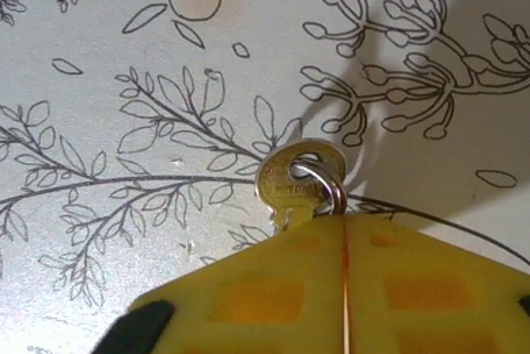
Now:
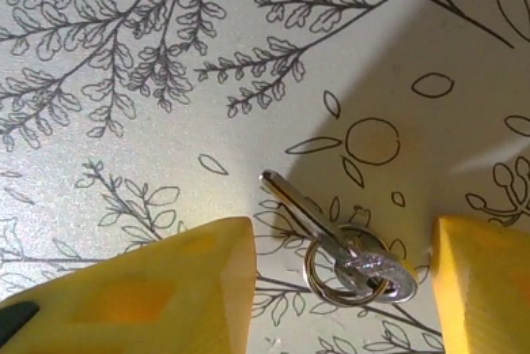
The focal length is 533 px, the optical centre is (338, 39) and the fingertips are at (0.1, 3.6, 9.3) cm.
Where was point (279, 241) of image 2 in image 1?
[152, 131]
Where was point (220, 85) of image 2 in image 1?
out of view
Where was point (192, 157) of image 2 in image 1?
[47, 64]
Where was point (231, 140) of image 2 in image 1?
[73, 36]
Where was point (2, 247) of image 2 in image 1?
out of view
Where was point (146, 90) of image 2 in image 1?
out of view
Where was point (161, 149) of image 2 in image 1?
[18, 65]
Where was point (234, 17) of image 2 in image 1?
out of view
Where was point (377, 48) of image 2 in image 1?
out of view
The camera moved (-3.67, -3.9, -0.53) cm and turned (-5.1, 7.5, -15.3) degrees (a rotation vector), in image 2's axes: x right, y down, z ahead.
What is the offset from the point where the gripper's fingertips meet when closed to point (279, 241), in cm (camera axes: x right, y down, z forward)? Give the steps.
Same point in image 1: (152, 131)
Lens distortion: small
Without the rotation = (152, 131) rotated by (5.1, -7.5, 15.3) degrees = (59, 23)
Shift in x = 59 − 279 = -220 px
Pixels from centre = 59 − 338 = -279 px
Depth = (focal length × move right − pixels from centre × move ahead) ÷ shift = (533 × (-3.67) − (-279) × (-0.53)) ÷ (-220) = (-1956.11 − 147.87) ÷ (-220) = -2103.98 ÷ (-220) = 9.6 cm
Right of the camera = (x − centre x) × depth ÷ focal length = (279 − 338) × 9.6 ÷ 533 = -1.1 cm
Down from the camera = (y − centre y) × depth ÷ focal length = (241 − 39) × 9.6 ÷ 533 = 3.6 cm
Offset = (right, down, depth) − fingertips = (-1.1, 3.6, 9.6) − (0.1, 3.6, 9.3) = (-1.2, 0.0, 0.3) cm
Between the fingers? yes
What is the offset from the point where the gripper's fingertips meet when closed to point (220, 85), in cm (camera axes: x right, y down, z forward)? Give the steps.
Same point in image 1: out of view, so can't triangulate
Estimated depth ≈ 8.6 cm
Right of the camera = (x − centre x) × depth ÷ focal length = (220 − 338) × 8.6 ÷ 533 = -1.9 cm
Down from the camera = (y − centre y) × depth ÷ focal length = (85 − 39) × 8.6 ÷ 533 = 0.7 cm
Offset = (right, down, depth) − fingertips = (-1.9, 0.7, 8.6) − (0.1, 3.6, 9.3) = (-2.0, -2.9, -0.7) cm
Between the fingers? no
